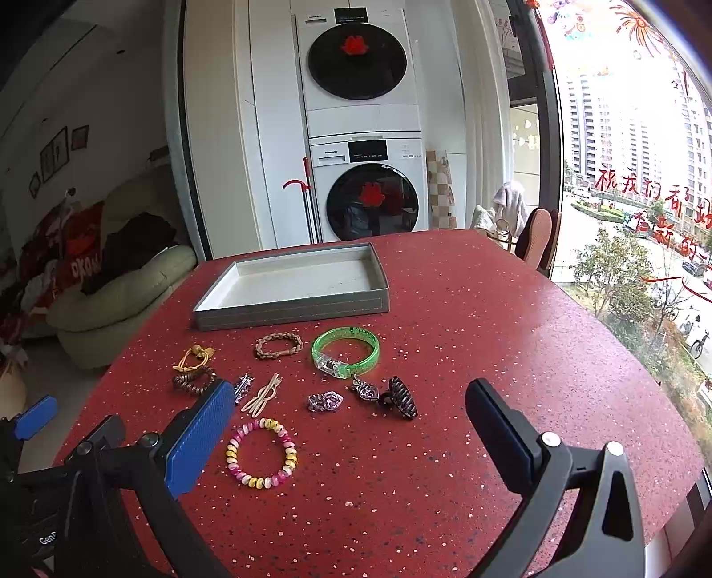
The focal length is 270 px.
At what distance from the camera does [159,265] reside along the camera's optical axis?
3.111 feet

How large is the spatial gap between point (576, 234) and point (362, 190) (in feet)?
4.879

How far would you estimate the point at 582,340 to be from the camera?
25.8 centimetres

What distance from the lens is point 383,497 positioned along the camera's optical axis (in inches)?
6.29

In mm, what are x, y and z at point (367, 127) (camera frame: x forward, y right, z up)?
(1173, 95, 891)

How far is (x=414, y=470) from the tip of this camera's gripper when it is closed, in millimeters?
113

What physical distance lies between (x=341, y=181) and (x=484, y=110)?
823 mm

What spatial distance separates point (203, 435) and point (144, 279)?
3.701ft

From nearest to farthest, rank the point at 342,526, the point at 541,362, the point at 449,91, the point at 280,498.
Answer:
the point at 342,526 → the point at 280,498 → the point at 541,362 → the point at 449,91

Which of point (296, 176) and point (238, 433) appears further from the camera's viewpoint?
point (296, 176)

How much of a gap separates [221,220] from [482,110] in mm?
1331

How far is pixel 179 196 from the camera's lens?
1048 millimetres

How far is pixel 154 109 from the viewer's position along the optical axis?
1.324m

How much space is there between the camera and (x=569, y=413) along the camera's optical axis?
0.591 ft

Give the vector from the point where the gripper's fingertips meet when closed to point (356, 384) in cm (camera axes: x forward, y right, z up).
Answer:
(12.9, 0.6, -4.2)

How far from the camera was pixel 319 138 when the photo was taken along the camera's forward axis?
1197mm

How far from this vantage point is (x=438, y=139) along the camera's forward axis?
1.343 metres

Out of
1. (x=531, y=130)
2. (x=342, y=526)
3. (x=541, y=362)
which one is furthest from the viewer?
(x=531, y=130)

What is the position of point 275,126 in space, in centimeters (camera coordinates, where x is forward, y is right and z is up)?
(117.2, -37.9, 92.4)

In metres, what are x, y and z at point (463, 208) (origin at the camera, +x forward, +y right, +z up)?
(1.511, 0.705, 0.589)

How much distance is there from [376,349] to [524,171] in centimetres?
171.0

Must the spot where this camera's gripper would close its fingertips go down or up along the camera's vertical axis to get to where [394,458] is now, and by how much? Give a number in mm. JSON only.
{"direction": "down", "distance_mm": 85}

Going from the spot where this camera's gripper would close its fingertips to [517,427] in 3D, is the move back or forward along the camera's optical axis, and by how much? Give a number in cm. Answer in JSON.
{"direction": "back", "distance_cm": 6.3}

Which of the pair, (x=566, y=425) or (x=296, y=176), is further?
(x=296, y=176)

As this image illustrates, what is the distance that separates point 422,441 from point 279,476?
0.117 meters

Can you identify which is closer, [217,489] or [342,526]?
[342,526]

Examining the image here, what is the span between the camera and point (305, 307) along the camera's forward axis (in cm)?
36.4
